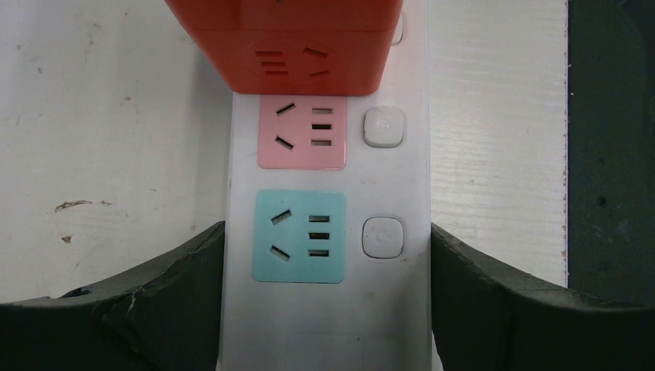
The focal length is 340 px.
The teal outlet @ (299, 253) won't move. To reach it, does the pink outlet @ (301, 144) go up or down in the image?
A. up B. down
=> B
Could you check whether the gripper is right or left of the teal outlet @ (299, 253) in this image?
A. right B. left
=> A
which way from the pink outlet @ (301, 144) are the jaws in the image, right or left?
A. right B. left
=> A
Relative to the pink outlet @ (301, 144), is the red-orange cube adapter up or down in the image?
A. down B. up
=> B
